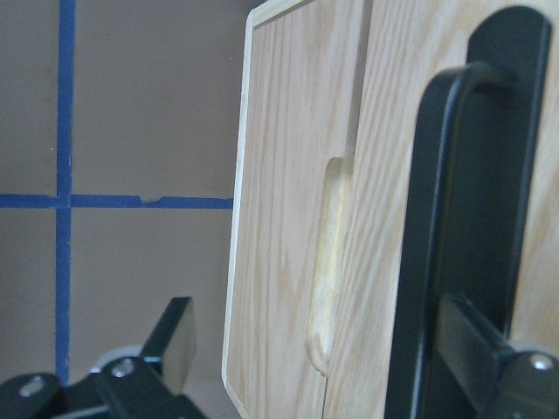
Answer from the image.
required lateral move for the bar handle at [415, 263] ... right
